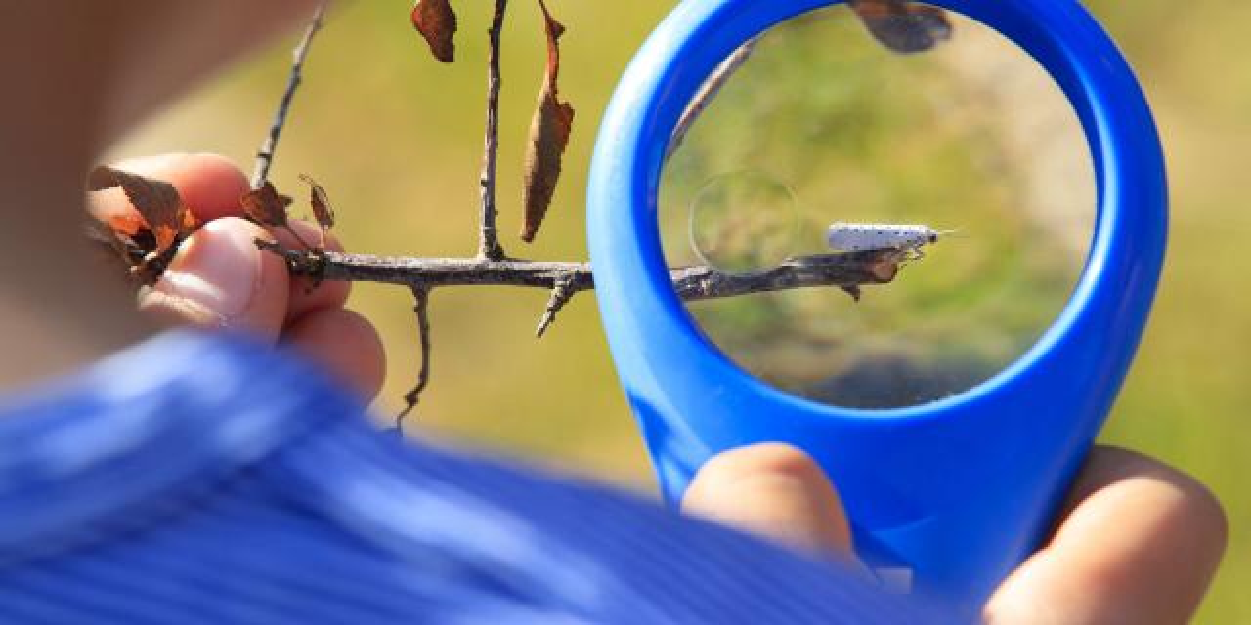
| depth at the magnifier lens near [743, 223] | 328 millimeters |
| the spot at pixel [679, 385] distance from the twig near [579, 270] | 25 millimeters |
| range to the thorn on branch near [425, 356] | 352 millimeters |
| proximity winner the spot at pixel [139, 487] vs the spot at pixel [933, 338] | the spot at pixel [139, 487] |
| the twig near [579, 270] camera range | 339 millimeters |
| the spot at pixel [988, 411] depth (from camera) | 319 millimeters |
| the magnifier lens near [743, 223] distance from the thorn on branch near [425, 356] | 52 millimeters |
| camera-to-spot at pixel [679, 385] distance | 324 millimeters |
